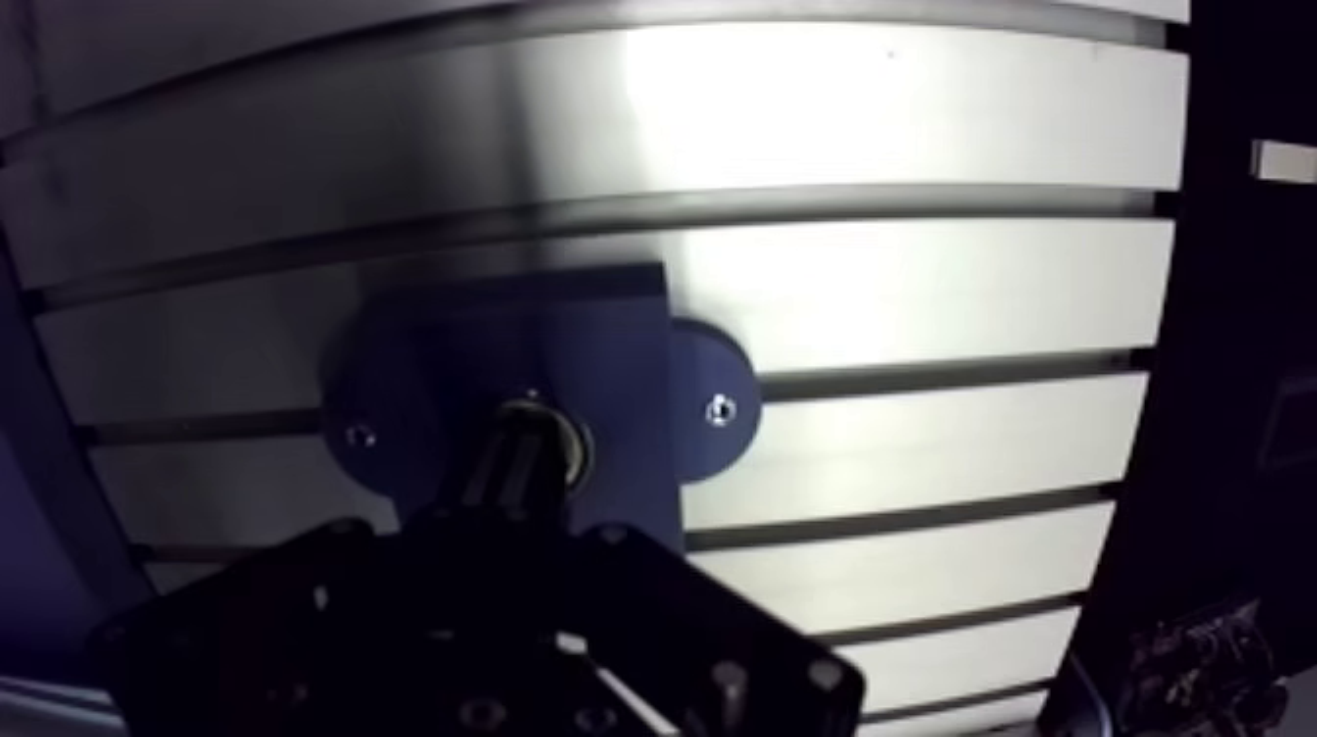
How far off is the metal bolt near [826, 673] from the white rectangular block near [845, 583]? Close to 0.146 meters.
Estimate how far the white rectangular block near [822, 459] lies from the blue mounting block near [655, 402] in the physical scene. My estimate is 0.064 meters.
